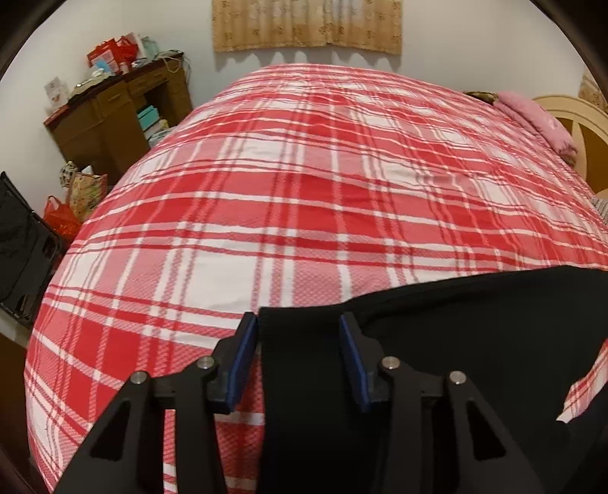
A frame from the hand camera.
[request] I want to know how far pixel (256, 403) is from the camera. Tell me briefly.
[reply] Somewhere near 102 mm.
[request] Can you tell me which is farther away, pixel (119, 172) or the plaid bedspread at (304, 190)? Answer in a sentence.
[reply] Pixel (119, 172) lies farther out.
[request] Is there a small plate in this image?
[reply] no
